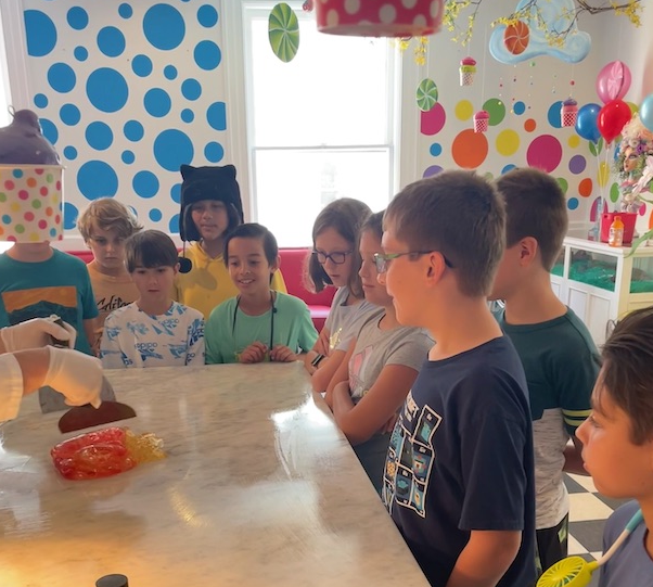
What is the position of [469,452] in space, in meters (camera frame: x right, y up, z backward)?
(0.24, -0.26, -1.00)

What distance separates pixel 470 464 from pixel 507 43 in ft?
12.3

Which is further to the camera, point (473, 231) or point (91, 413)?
point (91, 413)

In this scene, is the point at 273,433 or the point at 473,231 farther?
the point at 273,433

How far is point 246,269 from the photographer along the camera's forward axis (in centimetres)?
207

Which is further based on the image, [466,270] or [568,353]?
[568,353]

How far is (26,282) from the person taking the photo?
2.14 meters

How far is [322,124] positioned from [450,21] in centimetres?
152

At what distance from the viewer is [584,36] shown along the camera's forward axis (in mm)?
4254

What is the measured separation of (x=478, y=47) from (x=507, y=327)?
4.03 m

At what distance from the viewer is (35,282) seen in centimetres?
215

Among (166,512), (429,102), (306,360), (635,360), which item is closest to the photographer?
(635,360)

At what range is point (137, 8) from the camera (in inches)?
173

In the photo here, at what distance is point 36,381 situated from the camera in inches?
42.4

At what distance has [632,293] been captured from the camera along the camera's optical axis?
12.9 ft

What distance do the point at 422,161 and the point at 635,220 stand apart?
1658 millimetres

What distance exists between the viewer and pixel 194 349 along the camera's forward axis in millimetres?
2067

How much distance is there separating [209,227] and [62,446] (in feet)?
4.58

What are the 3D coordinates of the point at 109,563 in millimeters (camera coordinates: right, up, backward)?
(-328, -407, -904)

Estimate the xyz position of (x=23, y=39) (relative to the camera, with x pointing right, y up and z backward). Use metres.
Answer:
(-2.22, 1.86, -4.31)

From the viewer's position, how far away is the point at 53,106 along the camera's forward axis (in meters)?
4.44

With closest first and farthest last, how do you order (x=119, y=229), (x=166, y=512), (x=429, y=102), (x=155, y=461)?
(x=166, y=512)
(x=155, y=461)
(x=119, y=229)
(x=429, y=102)

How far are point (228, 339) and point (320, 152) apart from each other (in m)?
3.21
